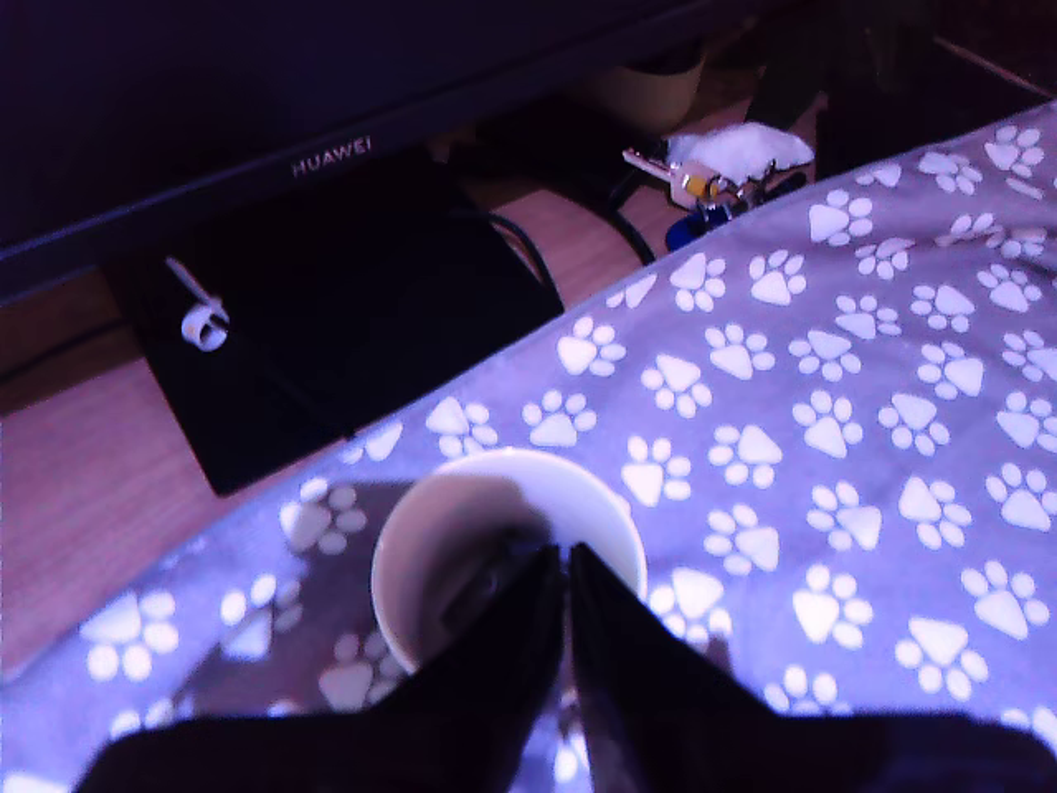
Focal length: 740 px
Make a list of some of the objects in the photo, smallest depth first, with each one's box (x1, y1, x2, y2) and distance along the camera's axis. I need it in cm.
black Huawei monitor: [0, 0, 773, 304], 21.3 cm
white cup: [372, 448, 646, 672], 26.0 cm
white crumpled tissue: [667, 122, 814, 187], 42.3 cm
black cable: [449, 144, 656, 266], 42.7 cm
beige plant pot: [570, 55, 705, 135], 43.3 cm

